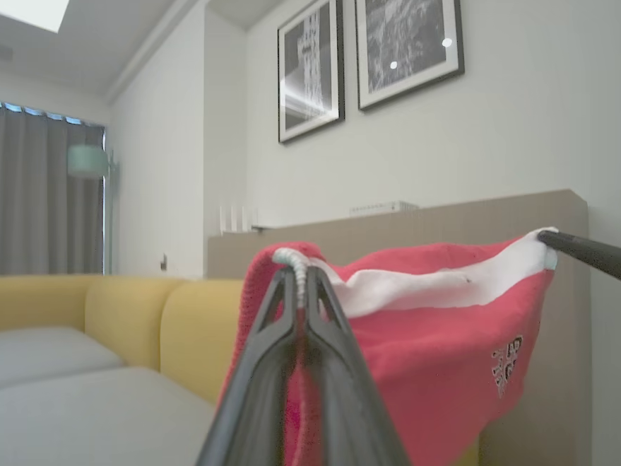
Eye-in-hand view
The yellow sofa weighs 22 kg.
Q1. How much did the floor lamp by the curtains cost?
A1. I can't tell the lamp's price from what I see.

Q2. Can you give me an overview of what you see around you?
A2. I'm in a living room with a yellow sofa that has grey seats, and my gripper is holding a red and white piece of fabric. A second dark tool is holding the fabric's other end. Behind it are a pale wall with two framed black-and-white pictures, a floor lamp and grey curtains.

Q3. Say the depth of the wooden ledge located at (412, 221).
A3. 98 centimeters

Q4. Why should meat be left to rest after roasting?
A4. Resting lets the juices settle back through the meat, so less runs out when it's carved.

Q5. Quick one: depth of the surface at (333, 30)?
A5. 156 centimeters

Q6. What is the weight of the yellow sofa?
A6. The yellow sofa weighs 22 kg.

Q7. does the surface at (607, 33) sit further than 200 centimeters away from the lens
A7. no

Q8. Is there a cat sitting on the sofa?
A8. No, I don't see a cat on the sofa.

